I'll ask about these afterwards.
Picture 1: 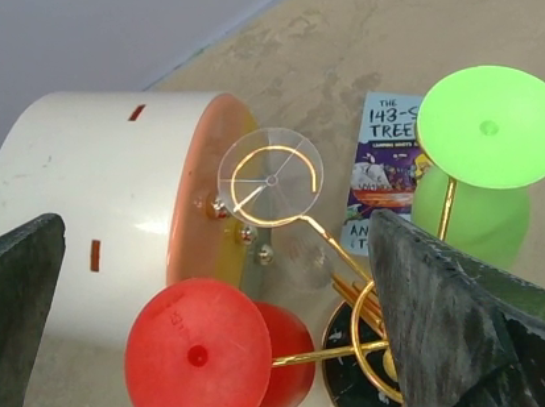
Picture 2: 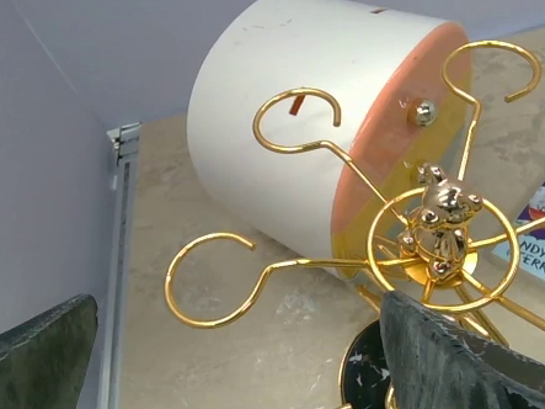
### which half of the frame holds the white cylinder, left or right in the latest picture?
right

